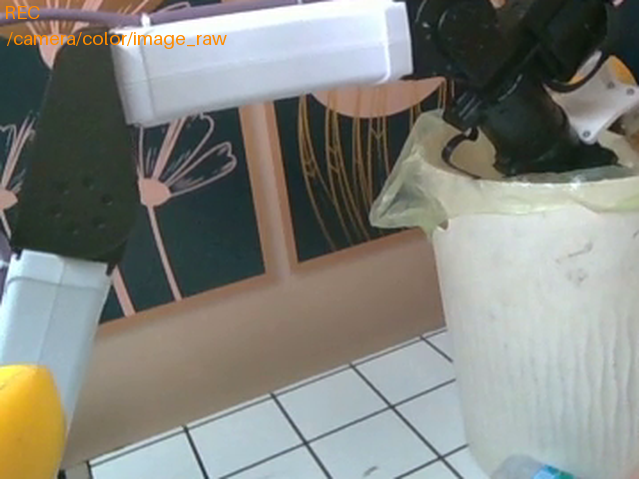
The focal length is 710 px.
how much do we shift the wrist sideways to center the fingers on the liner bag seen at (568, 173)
Right 0.126 m.
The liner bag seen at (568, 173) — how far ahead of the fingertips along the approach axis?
Approx. 0.373 m.
